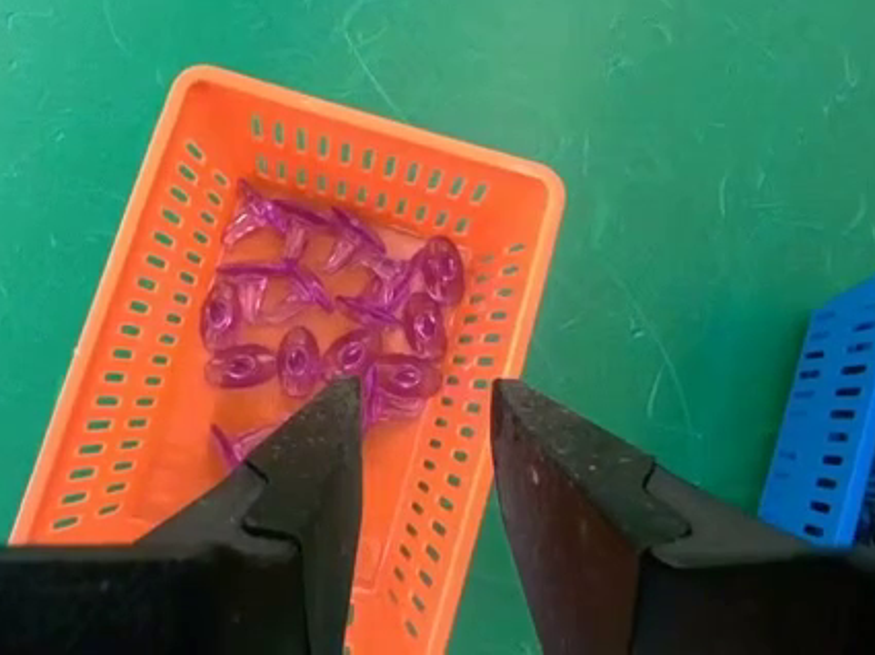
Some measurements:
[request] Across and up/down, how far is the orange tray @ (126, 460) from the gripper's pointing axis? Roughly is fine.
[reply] 87 mm left, 66 mm down
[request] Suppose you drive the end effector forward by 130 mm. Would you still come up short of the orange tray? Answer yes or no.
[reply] No
